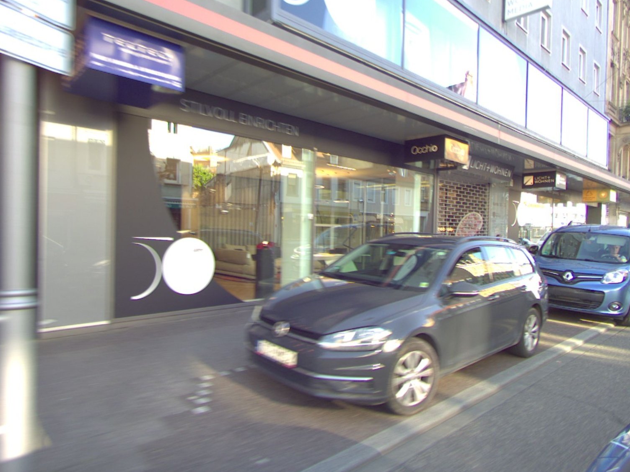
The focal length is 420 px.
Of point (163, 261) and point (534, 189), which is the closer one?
point (163, 261)

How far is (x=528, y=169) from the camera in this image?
14248mm

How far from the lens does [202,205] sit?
39.9 ft

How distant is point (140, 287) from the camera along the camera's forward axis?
18.9 ft

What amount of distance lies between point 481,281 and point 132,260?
178 inches

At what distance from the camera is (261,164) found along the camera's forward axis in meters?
11.2

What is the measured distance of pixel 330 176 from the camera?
13347mm

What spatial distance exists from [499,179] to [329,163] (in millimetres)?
6449

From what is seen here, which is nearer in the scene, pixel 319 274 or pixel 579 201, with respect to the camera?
pixel 319 274

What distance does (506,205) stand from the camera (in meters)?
14.3

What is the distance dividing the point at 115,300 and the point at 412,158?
264 inches

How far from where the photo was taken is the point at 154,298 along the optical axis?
5918mm

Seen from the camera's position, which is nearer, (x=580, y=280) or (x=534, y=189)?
(x=580, y=280)

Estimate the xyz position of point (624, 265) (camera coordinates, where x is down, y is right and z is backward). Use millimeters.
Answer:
(492, 5373, -7618)

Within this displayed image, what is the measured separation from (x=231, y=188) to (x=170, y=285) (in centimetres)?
719

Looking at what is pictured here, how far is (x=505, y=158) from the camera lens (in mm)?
12472

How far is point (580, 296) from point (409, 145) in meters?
4.29

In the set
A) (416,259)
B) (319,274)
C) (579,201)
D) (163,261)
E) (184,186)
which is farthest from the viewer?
(579,201)

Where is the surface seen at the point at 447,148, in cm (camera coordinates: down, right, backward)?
(-175, 275, -888)

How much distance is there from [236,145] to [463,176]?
7.67 meters

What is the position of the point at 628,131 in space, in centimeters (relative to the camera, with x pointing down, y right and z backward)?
(-580, 1801, -2520)

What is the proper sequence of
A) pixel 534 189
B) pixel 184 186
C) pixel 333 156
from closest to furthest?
pixel 333 156
pixel 184 186
pixel 534 189

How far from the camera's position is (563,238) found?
9.82 m
